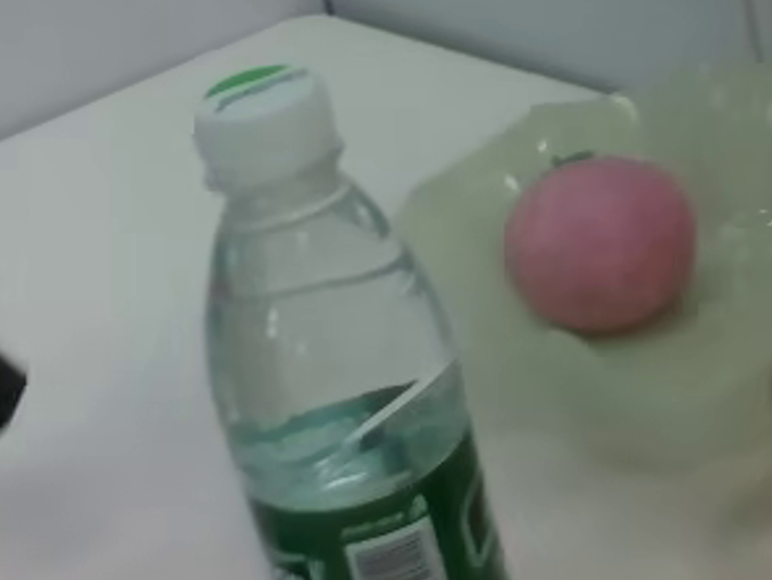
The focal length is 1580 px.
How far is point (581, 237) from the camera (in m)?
0.545
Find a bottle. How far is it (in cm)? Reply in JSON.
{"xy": [337, 379], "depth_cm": 36.4}
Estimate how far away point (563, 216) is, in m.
0.550
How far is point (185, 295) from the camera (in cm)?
68.4
